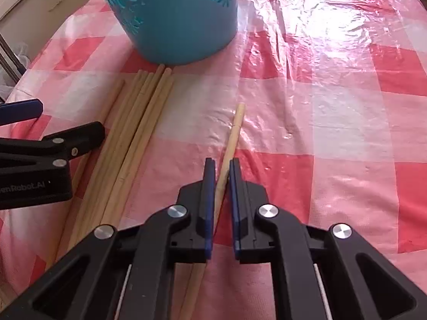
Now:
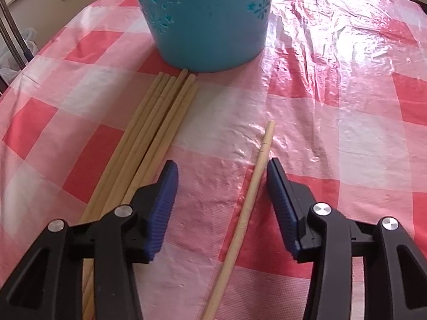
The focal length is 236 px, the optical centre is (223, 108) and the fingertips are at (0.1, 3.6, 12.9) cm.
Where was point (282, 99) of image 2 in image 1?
[254, 81]
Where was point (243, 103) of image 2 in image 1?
[216, 90]
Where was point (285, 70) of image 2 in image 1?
[256, 53]
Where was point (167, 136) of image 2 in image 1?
[147, 129]
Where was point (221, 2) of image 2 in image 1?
out of view
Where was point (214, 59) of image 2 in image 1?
[186, 51]
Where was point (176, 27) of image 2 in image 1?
[146, 27]
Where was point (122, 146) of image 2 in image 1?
[109, 143]
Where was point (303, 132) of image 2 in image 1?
[275, 111]
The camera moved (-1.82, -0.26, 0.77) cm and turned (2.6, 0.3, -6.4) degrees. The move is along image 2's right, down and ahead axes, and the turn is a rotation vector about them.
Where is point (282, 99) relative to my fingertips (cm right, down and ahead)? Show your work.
Same point in image 1: (254, 81)
Lens distortion: small
Corrected for the turn = (254, 81) rotated by (-2.6, -0.3, 6.4) degrees = (255, 95)
Shift in x = 255 - 282 = -27 px
Pixels from centre = 255 - 223 = 32 px
Depth = (focal length * move right - pixels from centre * move ahead) / shift = (236 * (-1.82) - 32 * 0.77) / (-27) = (-429.52 - 24.64) / (-27) = -454.16 / (-27) = 16.8 cm
Right of the camera = (x - centre x) * depth / focal length = (282 - 223) * 16.8 / 236 = 4.2 cm
Down from the camera = (y - centre y) * depth / focal length = (99 - 108) * 16.8 / 236 = -0.6 cm
Offset = (right, down, depth) - fingertips = (4.2, -0.6, 16.8) - (0.1, 3.6, 12.9) = (4.1, -4.2, 3.9) cm
Would closing now pinch that exact spot? no
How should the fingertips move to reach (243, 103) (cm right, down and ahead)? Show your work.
Same point in image 1: (216, 90)
Lens distortion: small
Corrected for the turn = (216, 90) rotated by (-2.6, -0.3, 6.4) degrees = (216, 100)
Shift in x = 216 - 243 = -27 px
Pixels from centre = 216 - 223 = -7 px
Depth = (focal length * move right - pixels from centre * move ahead) / shift = (236 * (-1.82) - (-7) * 0.77) / (-27) = (-429.52 - (-5.39)) / (-27) = -424.13 / (-27) = 15.7 cm
Right of the camera = (x - centre x) * depth / focal length = (243 - 223) * 15.7 / 236 = 1.3 cm
Down from the camera = (y - centre y) * depth / focal length = (103 - 108) * 15.7 / 236 = -0.3 cm
Offset = (right, down, depth) - fingertips = (1.3, -0.3, 15.7) - (0.1, 3.6, 12.9) = (1.2, -3.9, 2.8) cm
Would closing now pinch that exact spot? no
